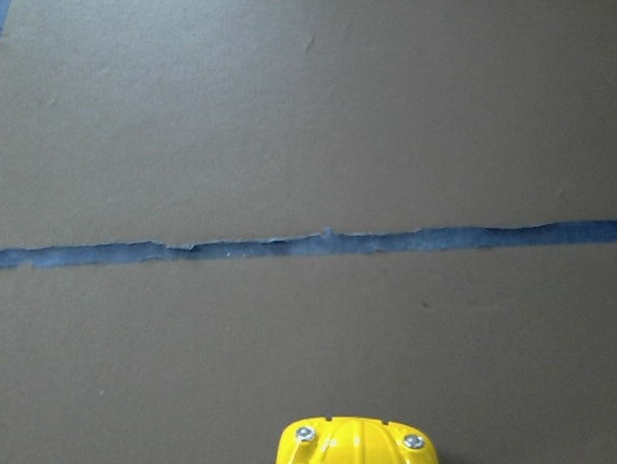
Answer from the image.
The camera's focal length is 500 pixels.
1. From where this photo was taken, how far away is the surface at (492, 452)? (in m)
0.164 metres
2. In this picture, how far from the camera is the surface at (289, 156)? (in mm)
221 millimetres
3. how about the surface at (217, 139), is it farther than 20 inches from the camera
No
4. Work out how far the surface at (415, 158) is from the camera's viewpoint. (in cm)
21.5 centimetres
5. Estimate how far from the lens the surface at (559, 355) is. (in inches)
6.9 inches
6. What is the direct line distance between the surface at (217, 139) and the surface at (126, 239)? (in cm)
5.9 centimetres
